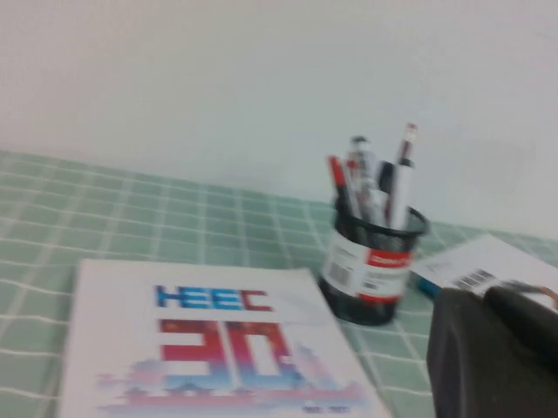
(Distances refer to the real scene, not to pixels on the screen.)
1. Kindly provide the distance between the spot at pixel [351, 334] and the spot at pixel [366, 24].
Roughly 402 mm
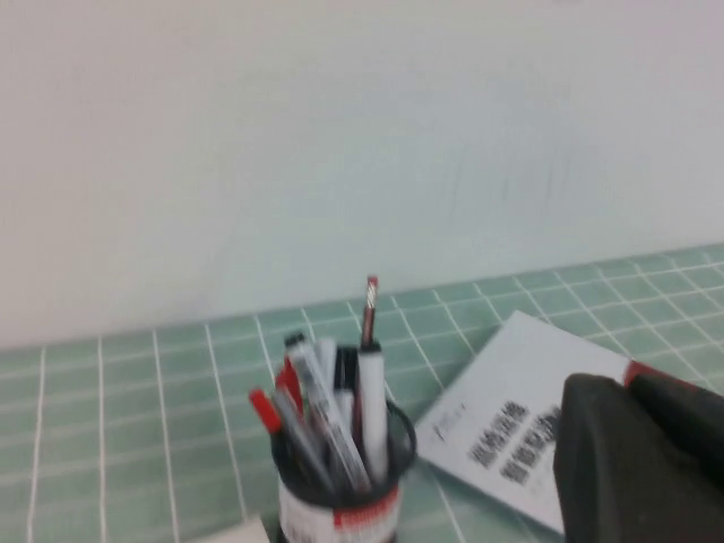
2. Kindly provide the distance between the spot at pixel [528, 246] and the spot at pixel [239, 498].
Roughly 404 mm
